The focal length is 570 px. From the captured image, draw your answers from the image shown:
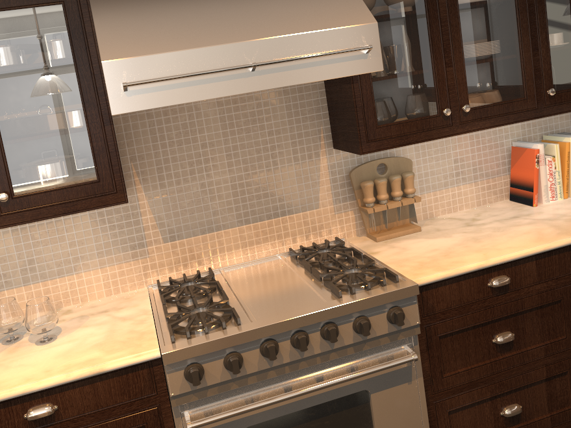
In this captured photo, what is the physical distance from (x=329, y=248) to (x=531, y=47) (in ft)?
4.07

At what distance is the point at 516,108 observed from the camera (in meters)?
2.50

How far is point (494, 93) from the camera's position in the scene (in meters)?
2.46

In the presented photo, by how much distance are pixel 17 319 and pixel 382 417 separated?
1.37 metres

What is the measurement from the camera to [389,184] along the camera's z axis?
8.70 feet

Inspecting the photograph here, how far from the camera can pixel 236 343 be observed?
1.91 m

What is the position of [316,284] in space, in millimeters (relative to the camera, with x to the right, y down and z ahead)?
(117, 265, 2223)

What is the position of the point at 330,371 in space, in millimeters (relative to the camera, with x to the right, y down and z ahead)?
(157, 550, 2099)

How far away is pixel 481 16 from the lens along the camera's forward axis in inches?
93.2

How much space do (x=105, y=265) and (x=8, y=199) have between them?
55 centimetres

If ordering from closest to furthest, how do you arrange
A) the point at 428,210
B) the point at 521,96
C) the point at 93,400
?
the point at 93,400, the point at 521,96, the point at 428,210

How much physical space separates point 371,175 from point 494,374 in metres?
0.94

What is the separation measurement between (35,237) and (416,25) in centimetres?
177

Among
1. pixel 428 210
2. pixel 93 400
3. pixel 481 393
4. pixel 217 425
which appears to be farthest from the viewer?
pixel 428 210

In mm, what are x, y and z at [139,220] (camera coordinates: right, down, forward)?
(-611, 27, 2412)

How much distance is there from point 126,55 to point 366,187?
4.08 ft

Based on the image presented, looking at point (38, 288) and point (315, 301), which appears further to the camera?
point (38, 288)

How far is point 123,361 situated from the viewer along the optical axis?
1871 mm

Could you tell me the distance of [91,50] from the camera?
1.94 meters

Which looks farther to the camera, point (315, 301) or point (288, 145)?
point (288, 145)

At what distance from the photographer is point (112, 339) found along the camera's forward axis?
2023 mm

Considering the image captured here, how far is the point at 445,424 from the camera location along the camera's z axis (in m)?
2.31
